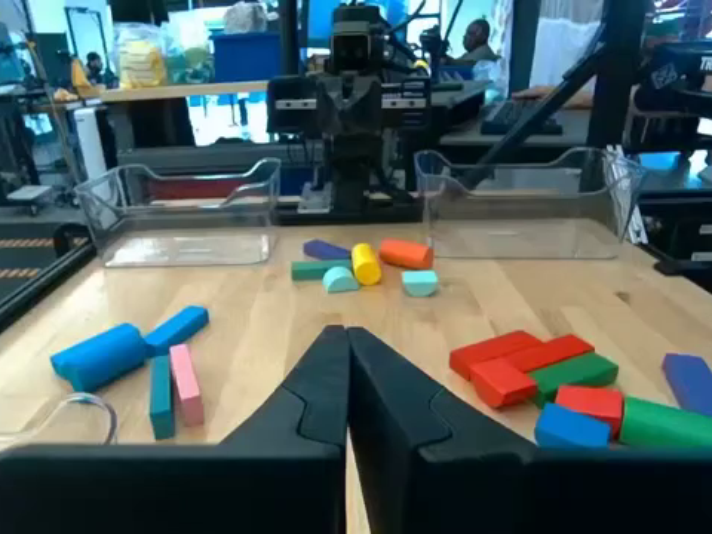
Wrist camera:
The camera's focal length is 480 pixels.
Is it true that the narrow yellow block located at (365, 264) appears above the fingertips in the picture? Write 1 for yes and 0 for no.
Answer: 1.
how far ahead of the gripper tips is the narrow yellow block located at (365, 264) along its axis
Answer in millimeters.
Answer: Along the tool axis, the narrow yellow block located at (365, 264) sits beyond the tool tip by 391mm.
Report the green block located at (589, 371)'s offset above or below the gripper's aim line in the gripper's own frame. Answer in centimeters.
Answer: For the arm to point straight at the green block located at (589, 371), its up/down shift in the gripper's own frame is 13.1cm down.
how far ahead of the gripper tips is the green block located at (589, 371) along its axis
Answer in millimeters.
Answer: Along the tool axis, the green block located at (589, 371) sits beyond the tool tip by 205mm.
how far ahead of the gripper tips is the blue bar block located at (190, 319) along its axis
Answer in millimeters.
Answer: Along the tool axis, the blue bar block located at (190, 319) sits beyond the tool tip by 311mm.
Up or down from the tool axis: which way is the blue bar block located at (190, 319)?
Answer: To aim directly at the blue bar block located at (190, 319), the end effector must shift, in its own frame, down.
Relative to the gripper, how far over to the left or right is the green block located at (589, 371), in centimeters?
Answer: Seen from the wrist camera, the green block located at (589, 371) is offset from the fingertips by 19.8cm right.
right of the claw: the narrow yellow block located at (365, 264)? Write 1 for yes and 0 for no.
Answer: 1
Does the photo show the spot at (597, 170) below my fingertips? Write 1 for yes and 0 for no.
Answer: 0.
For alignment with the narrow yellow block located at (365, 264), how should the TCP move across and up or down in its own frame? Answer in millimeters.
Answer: To center the narrow yellow block located at (365, 264) on the tool axis, the gripper moves 56mm right and 114mm down.
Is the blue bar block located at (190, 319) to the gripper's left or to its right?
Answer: For alignment with the blue bar block located at (190, 319), the direction of travel is left.
